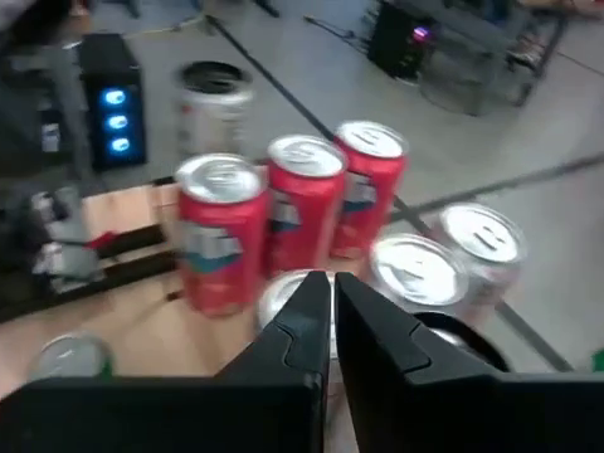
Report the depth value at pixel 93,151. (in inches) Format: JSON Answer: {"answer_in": 70.9}
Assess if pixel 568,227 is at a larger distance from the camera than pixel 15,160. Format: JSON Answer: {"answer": true}
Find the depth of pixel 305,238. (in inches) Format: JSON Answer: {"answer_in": 12.7}
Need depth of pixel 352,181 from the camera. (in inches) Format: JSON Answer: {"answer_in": 13.1}
